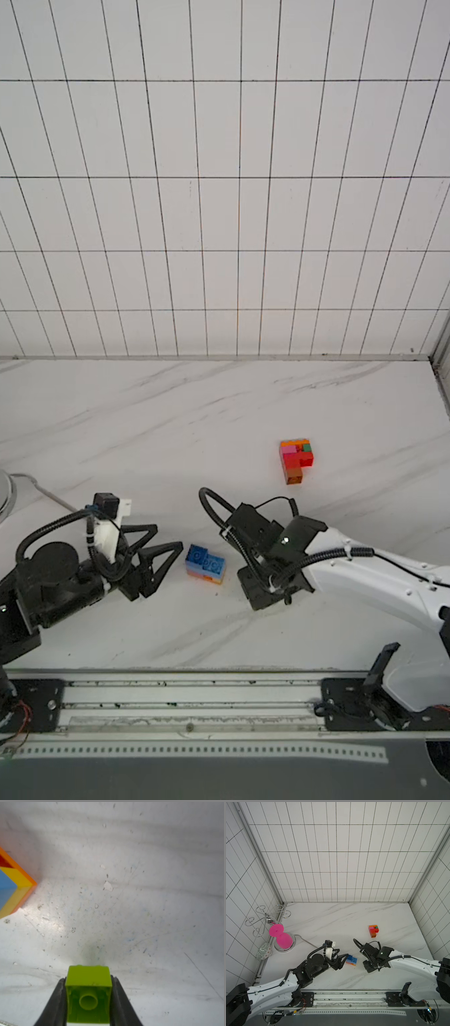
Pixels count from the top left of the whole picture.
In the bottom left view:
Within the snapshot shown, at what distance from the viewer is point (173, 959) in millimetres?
136

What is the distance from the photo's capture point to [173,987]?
0.145m

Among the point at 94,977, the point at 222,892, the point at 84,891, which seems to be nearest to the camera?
the point at 94,977

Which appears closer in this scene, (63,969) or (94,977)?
(94,977)

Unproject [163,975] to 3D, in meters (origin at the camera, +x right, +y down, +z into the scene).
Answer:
(0.050, 0.058, 0.139)

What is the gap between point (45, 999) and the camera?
125mm

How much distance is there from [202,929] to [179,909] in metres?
0.030

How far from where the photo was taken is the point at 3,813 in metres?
0.081

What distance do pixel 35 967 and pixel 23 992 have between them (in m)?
0.033

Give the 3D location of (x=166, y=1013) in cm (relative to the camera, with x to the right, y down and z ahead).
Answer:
(5.8, 10.3, 15.2)

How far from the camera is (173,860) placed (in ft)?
0.370

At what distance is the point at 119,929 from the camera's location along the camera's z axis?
11.9 centimetres

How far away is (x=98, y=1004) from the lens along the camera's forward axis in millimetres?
84

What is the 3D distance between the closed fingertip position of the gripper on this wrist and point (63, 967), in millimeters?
41

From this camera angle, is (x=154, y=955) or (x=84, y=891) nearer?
(x=84, y=891)

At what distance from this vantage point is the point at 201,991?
151 mm

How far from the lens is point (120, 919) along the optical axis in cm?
11.7

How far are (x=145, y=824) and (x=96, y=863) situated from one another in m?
0.046

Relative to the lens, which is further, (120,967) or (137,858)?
(120,967)

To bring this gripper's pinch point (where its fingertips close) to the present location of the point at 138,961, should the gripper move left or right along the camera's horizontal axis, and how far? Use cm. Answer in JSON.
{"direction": "right", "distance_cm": 4.2}

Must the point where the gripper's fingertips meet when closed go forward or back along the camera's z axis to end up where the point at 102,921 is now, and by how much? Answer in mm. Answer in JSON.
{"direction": "forward", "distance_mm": 21}

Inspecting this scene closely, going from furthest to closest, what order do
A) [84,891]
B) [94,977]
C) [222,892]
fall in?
[222,892]
[84,891]
[94,977]

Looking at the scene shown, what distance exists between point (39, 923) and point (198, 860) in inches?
5.66

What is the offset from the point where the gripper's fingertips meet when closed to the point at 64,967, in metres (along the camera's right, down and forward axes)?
(-0.030, 0.000, 0.026)

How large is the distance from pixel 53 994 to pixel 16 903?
66mm

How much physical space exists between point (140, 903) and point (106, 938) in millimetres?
42

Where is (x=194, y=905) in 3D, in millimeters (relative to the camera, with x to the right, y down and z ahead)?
(70, -7, 125)
